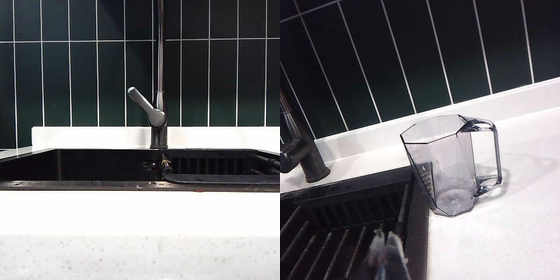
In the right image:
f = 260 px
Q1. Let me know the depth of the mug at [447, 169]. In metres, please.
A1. 0.284 m

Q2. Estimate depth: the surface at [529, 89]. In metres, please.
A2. 0.501 m

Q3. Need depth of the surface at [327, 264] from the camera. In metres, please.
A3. 0.394 m

